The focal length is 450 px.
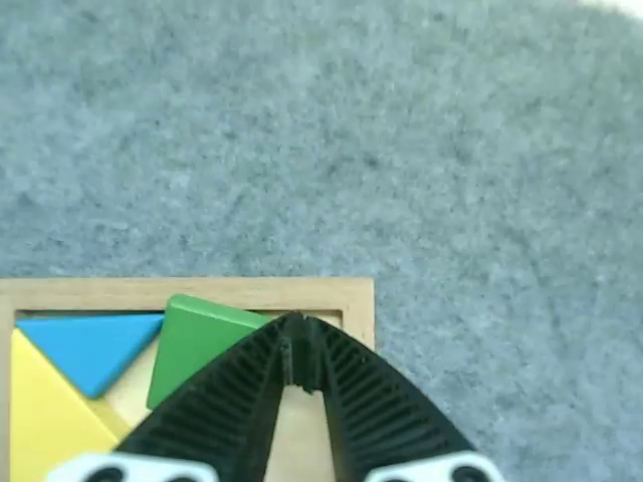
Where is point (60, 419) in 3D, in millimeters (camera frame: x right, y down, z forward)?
(-84, 54, 139)

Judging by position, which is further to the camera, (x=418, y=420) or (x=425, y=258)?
(x=425, y=258)

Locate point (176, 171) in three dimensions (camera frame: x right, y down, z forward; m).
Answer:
(-0.054, -0.024, 0.155)

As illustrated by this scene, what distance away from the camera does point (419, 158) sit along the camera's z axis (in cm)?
14.9

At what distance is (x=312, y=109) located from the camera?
15.2cm

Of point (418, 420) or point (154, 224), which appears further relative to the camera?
point (154, 224)

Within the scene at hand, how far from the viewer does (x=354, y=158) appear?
150mm

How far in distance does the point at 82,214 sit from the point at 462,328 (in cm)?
13.3

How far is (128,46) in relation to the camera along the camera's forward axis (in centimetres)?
15.9

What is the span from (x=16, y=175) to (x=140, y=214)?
1.90 inches

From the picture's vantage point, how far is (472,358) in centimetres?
14.4

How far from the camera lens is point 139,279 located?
14.6 cm

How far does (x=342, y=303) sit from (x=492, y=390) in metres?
0.055

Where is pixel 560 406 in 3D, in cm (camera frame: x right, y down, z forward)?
(7.0, 5.1, 14.2)

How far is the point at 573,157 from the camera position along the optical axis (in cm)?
14.6

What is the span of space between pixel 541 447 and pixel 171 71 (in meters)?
0.173

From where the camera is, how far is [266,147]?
15.3 cm

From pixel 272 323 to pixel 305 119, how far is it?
7.2cm

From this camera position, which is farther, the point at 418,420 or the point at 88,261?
the point at 88,261

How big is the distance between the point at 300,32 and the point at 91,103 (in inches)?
3.03

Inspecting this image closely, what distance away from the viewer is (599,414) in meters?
0.141
